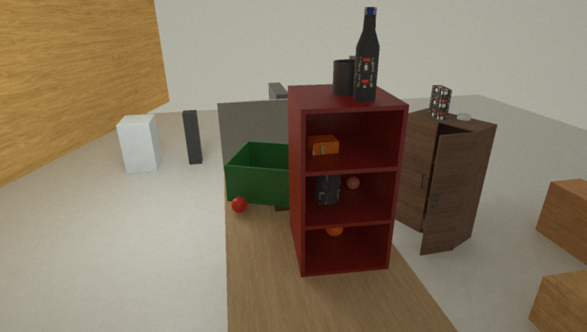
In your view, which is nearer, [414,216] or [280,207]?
[280,207]

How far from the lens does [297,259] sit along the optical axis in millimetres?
1165

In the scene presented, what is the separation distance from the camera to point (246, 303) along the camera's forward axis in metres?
0.997

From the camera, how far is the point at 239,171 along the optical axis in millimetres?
1455

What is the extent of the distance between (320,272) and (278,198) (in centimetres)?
44.7

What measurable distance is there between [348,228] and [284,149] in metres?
0.556

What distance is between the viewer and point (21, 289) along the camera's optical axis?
7.112 ft

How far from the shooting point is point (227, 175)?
1.475m

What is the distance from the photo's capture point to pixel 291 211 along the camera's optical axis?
1253 mm

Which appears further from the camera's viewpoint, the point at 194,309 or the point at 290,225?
the point at 194,309

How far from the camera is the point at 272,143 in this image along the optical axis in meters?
1.696

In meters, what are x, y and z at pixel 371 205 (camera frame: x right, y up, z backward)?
(0.248, -0.127, -1.120)

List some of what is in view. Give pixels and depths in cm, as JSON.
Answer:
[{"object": "mug", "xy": [343, 77], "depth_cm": 98.1}, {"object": "bottle", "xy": [367, 59], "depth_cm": 88.6}, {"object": "box", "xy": [322, 144], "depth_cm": 104.6}]

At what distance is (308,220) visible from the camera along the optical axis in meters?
1.047

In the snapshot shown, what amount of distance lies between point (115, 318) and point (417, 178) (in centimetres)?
212.5

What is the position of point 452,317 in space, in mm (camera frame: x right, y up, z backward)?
(875, -837, -1939)

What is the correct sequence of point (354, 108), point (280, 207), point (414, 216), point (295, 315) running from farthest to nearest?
1. point (414, 216)
2. point (280, 207)
3. point (295, 315)
4. point (354, 108)

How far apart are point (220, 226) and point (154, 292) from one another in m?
0.756
